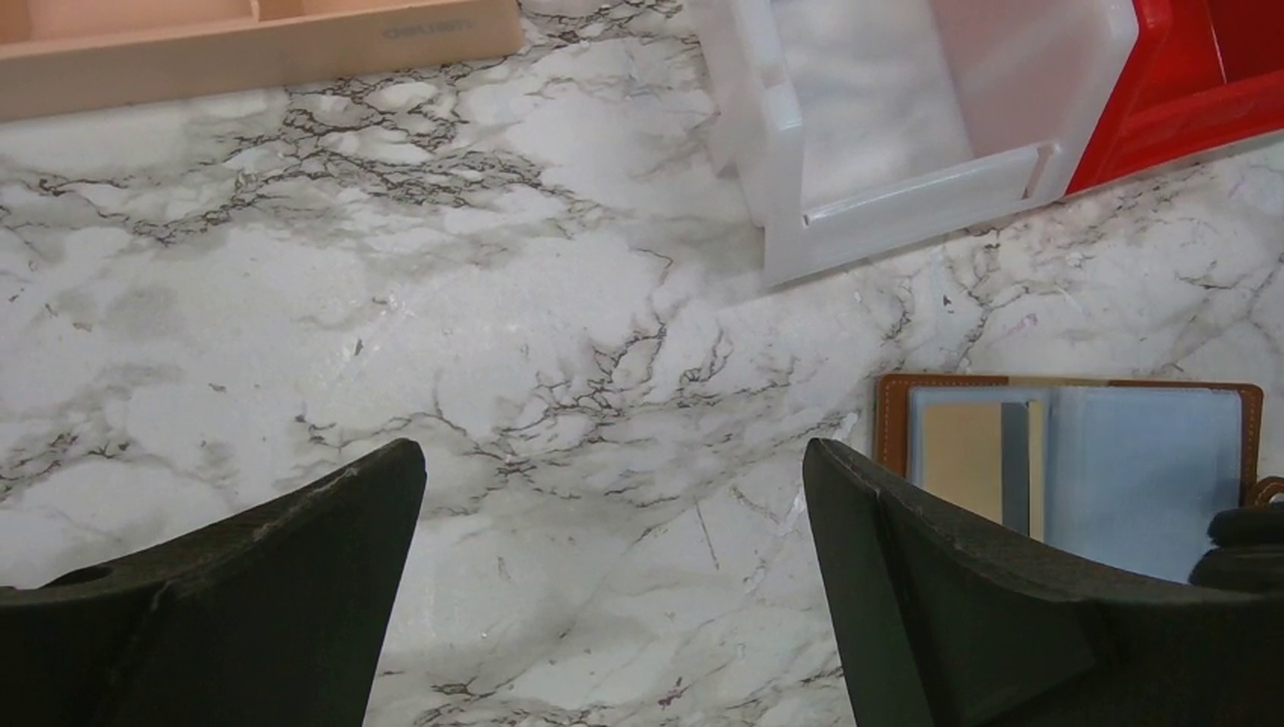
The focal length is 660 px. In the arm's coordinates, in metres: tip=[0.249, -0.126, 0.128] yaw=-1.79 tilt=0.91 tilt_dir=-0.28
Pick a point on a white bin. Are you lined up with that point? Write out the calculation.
White bin: pixel (912, 106)
Where the gripper would land if lowered vertically: (605, 427)
Offset right in the picture ≈ 0.127 m
Offset up in the picture ≈ 0.132 m
Picture right, in the arm's axes = (cos(yaw), sin(yaw)) = (cos(-1.79), sin(-1.79)) = (-0.217, -0.976)
Picture up, in the arm's axes = (-sin(yaw), cos(yaw)) = (0.976, -0.217)
Move = offset right * picture right + offset up * picture up = 0.127 * (-0.217, -0.976) + 0.132 * (0.976, -0.217) = (0.101, -0.153) m
Target = tip + move = (0.249, -0.126) + (0.101, -0.153) = (0.350, -0.279) m
Distance to move = sqrt(0.101^2 + (-0.153)^2) = 0.183 m
Lined up (within 0.02 m)? 0.183 >= 0.02, so no
